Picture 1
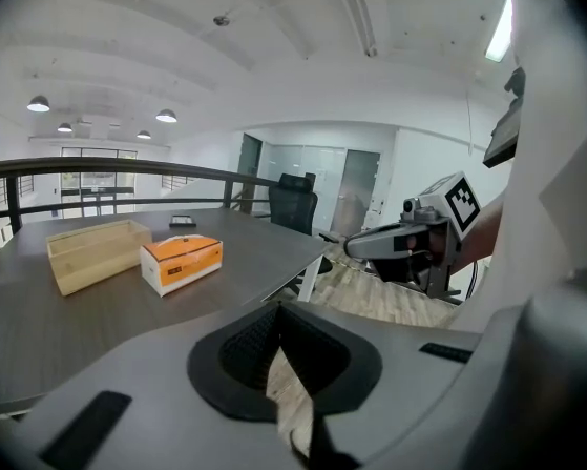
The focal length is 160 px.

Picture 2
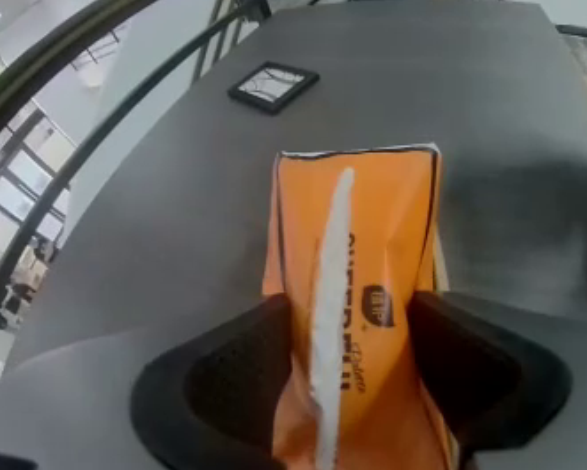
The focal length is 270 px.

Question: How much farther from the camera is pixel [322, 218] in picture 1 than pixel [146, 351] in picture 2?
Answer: 3.98 m.

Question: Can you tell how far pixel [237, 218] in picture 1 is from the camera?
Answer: 0.88 m.

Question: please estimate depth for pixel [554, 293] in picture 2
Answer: 0.16 m.

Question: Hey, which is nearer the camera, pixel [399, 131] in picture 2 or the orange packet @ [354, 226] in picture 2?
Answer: The orange packet @ [354, 226] in picture 2.

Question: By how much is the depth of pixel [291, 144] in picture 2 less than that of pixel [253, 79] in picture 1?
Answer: 2.09 m.

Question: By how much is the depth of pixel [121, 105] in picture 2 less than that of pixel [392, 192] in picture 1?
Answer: 1.37 m.

